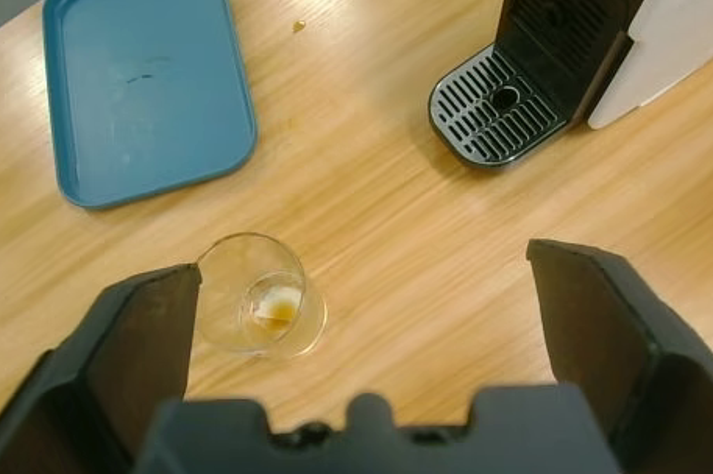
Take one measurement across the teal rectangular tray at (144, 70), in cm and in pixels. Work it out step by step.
Real span ≈ 17.1 cm
Edges: (47, 96), (238, 49)
Span in pixels = √((238 − 47)² + (96 − 49)²) = 197 px
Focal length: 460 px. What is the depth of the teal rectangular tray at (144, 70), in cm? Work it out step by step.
Distance = focal length × real span / span in pixels = 460 × 17.1 / 197 = 39.9 cm
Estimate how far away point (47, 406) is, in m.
0.072
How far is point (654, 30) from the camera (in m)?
0.240
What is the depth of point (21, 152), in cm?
40.2
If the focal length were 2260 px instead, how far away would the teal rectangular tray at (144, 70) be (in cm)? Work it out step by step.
Distance = focal length × real span / span in pixels = 2260 × 17.1 / 197 = 196.2 cm
